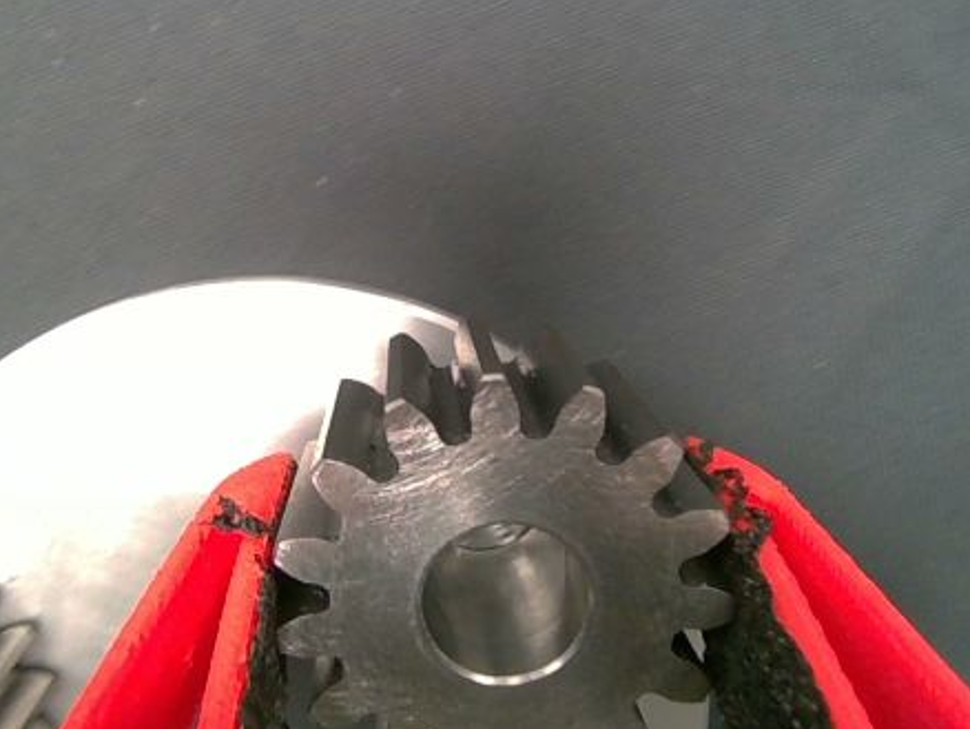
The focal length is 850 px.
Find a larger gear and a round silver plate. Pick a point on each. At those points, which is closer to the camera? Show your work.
Larger gear: pixel (510, 592), depth ≈ 8.3 cm
Round silver plate: pixel (63, 470), depth ≈ 12.2 cm
Depths: 8.3 < 12.2
Closer to the camera: larger gear
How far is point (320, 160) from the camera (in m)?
0.125
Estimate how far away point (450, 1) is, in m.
0.123
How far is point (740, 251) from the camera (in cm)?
13.1
